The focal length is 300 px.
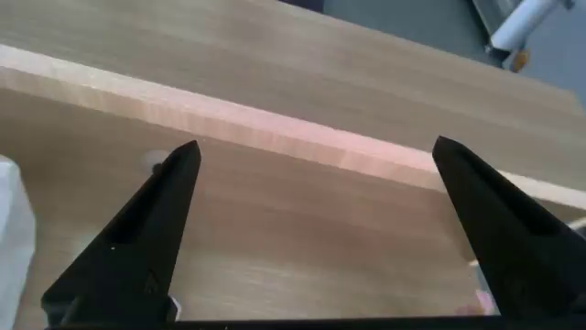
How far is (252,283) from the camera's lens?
41.4cm

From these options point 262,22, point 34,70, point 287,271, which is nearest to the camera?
point 34,70

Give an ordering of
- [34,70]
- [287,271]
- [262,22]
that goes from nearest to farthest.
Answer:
[34,70]
[262,22]
[287,271]

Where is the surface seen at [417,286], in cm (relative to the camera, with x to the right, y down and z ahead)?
(20.4, 19.7, 46.9)

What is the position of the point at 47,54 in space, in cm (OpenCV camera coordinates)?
(-16.1, -7.2, 19.8)

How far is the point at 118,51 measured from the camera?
0.213m

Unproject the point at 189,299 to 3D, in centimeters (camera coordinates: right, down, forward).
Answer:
(-12.9, 17.9, 38.8)

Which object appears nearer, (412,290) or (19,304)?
(19,304)

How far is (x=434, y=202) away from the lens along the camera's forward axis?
0.561 meters

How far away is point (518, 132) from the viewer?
0.281 meters

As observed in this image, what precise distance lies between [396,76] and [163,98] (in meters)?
0.207

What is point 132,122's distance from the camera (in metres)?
0.498

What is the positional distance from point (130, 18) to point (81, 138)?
12.26 inches

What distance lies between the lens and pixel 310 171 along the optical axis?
20.82 inches

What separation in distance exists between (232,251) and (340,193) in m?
0.208

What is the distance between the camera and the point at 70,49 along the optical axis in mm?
205

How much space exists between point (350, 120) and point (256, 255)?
0.278 meters

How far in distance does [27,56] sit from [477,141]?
13.76 inches

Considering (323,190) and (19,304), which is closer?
(19,304)

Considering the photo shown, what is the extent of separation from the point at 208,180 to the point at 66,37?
11.52 inches

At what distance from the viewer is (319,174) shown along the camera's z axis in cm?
53.0

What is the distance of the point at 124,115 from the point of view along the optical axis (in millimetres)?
500

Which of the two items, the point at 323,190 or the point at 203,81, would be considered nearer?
the point at 203,81
